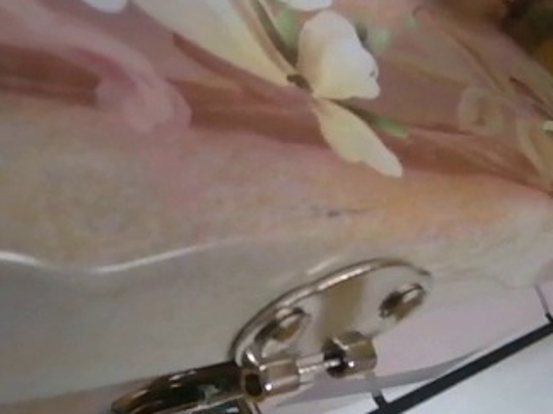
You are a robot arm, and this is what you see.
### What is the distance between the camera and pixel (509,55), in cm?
That's 9.5 centimetres.

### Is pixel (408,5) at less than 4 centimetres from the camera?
no

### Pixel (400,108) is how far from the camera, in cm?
The depth is 6.9 centimetres.

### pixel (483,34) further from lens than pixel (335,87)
yes

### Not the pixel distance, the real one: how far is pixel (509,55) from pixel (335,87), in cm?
approx 4.2 centimetres

